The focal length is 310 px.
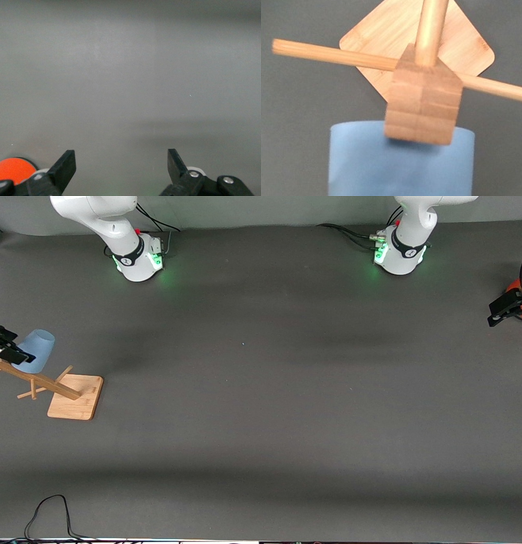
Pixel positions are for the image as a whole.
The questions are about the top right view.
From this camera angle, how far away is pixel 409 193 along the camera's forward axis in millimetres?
136

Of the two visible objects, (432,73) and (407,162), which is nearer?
(432,73)

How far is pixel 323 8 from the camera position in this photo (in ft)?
1.443

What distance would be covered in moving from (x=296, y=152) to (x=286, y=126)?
0.043 meters

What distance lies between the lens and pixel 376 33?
430mm

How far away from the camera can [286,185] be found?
0.495 m

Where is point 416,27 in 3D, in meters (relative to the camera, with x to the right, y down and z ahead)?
(0.035, -0.096, 0.424)

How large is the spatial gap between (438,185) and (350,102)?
0.337m

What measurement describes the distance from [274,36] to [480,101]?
0.312 metres

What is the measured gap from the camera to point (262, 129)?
480 mm

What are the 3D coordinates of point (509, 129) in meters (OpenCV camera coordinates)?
(0.180, 0.048, 0.453)

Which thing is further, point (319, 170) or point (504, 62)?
point (319, 170)

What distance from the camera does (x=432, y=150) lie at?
13.6 cm

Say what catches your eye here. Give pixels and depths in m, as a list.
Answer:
- cross dowels (350, 57): 0.212 m

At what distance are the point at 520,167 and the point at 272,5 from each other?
43.6 cm

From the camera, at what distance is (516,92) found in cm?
20.5

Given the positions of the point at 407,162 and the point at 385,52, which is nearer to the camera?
the point at 407,162

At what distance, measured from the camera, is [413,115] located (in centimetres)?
10.8
